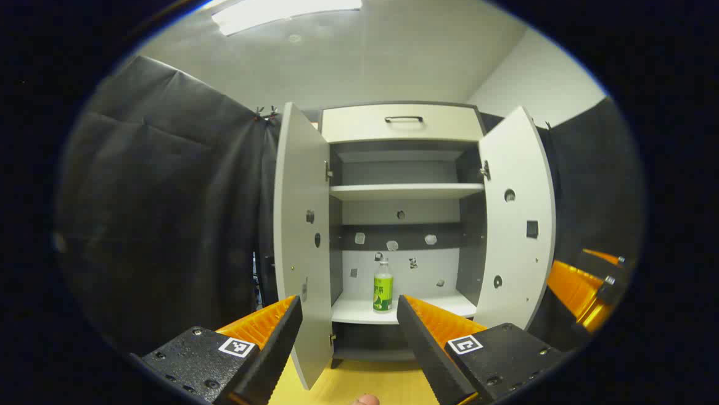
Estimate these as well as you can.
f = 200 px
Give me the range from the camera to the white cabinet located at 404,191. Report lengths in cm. About 58.0 centimeters from the camera.
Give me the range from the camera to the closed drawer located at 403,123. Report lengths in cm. About 52.9 centimeters from the camera.
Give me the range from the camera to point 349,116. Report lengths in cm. About 55.8 centimeters from the camera.
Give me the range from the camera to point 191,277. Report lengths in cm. About 42.0 centimeters from the camera.
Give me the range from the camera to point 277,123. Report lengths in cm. About 95.6 centimeters from the camera.
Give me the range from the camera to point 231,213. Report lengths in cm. About 67.5 centimeters from the camera.
